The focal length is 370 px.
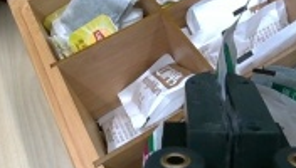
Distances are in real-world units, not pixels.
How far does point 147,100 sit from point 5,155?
0.414 feet

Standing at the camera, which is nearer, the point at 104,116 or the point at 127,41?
the point at 127,41

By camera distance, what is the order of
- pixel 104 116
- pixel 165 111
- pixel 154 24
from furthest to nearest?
pixel 104 116
pixel 154 24
pixel 165 111

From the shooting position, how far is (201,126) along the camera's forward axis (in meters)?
0.08

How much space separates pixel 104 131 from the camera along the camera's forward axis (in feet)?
0.77

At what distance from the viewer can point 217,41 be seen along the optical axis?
214mm

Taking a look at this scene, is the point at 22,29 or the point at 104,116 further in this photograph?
the point at 104,116

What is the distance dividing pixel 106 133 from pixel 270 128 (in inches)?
6.55

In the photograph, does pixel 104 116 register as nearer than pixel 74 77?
No

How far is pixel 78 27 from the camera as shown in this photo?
25.1cm

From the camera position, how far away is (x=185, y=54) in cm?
20.9

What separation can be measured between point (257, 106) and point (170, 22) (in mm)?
131

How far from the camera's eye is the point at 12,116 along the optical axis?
29.3 cm

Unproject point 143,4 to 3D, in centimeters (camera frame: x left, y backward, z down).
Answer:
(0.2, -23.8, -5.2)

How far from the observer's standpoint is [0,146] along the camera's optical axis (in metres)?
0.28

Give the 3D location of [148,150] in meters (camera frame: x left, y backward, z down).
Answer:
(-0.001, -0.164, 0.029)

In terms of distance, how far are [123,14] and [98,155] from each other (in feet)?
0.35

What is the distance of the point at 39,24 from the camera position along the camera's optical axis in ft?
0.81

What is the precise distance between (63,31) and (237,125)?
19.7 centimetres

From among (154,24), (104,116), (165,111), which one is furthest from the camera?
(104,116)

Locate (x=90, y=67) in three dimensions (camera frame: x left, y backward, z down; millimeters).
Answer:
(34, -224, -10)

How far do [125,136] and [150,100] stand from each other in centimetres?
3.2

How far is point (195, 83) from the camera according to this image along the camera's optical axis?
0.359 feet
